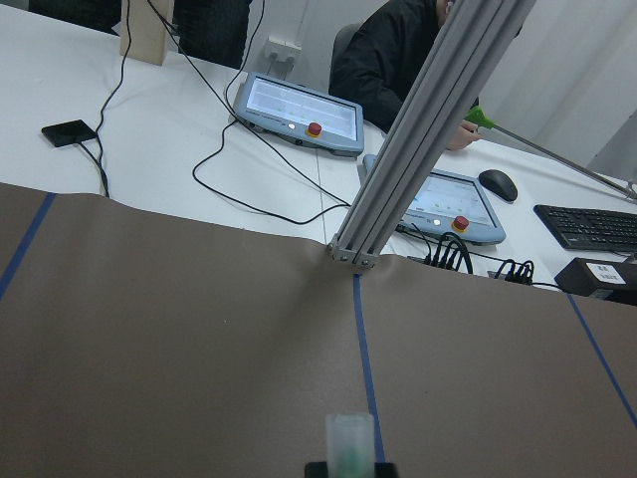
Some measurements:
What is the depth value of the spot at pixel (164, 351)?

About 0.476 m.

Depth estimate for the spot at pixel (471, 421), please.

About 0.539 m.

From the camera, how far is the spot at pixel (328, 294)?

About 0.604 m.

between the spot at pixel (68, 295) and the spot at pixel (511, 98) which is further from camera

The spot at pixel (511, 98).

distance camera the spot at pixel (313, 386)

About 0.503 m.

